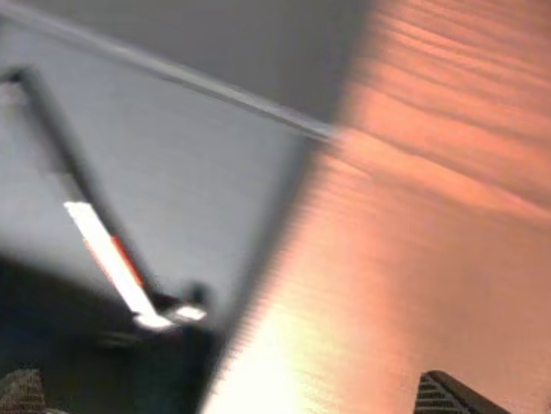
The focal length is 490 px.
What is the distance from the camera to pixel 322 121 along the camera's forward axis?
21.7 cm

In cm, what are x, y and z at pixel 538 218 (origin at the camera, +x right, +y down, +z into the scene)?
(16.2, 0.8, 32.1)

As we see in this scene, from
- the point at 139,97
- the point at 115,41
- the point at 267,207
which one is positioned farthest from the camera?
the point at 267,207

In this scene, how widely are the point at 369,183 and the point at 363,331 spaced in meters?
0.10

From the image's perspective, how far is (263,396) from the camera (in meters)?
0.33

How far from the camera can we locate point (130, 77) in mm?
282

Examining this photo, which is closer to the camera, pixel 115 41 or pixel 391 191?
pixel 115 41

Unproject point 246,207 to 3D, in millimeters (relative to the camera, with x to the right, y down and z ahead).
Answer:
(-18, 1, 305)

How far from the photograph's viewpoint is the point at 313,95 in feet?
0.72

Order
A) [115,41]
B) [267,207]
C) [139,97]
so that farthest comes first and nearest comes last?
[267,207], [139,97], [115,41]

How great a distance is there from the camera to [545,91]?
11.99 inches

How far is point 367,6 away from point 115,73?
0.14 meters

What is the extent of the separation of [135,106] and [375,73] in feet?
0.46

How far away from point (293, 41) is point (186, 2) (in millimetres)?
50

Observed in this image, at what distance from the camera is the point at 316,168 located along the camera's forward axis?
0.30 metres

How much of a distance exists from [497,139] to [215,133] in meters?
0.17

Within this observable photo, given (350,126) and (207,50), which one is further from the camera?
(350,126)

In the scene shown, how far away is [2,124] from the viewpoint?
0.923ft

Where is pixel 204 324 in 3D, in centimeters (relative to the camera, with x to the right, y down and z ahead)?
(-4.7, 7.8, 31.9)

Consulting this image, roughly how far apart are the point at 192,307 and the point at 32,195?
0.12 m

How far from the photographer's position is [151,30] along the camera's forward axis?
20.9 centimetres

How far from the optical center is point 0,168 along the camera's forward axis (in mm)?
287
